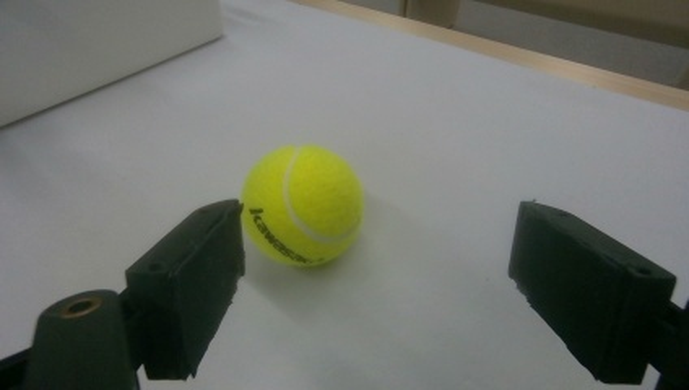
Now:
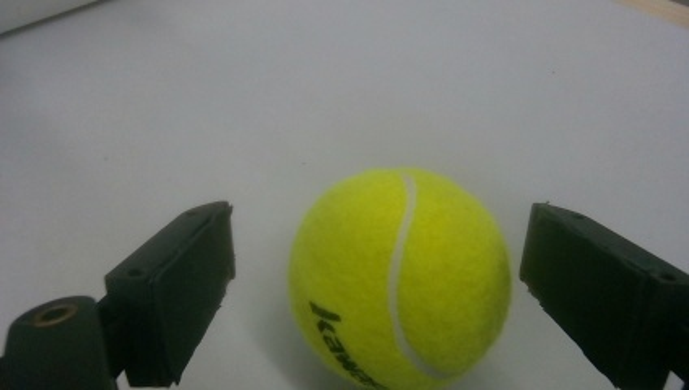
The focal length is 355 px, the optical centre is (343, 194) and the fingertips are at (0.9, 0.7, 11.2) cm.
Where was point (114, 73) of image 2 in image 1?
[127, 126]
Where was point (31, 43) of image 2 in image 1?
[65, 113]
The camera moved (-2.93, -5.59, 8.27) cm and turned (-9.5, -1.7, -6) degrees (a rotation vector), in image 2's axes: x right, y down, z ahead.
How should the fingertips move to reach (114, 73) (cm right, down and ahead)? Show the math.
Match in image 1: (127, 126)
Lens distortion: small
Corrected for the turn = (127, 126) rotated by (9.5, 1.7, 6) degrees = (142, 41)
Parallax in y = 41 - 73 = -32 px
Pixels from centre = 41 - 194 = -153 px
Depth = (focal length * move down - pixels from centre * move ahead) / parallax = (355 * (-5.59) - (-153) * 8.27) / (-32) = (-1984.45 - (-1265.31)) / (-32) = -719.14 / (-32) = 22.5 cm
Right of the camera: about -14.7 cm
Down from the camera: about -7.8 cm
From the fingertips = (right, down, depth) - fingertips = (-14.7, -7.8, 22.5) - (0.9, 0.7, 11.2) = (-15.6, -8.5, 11.3) cm
Between the fingers? no
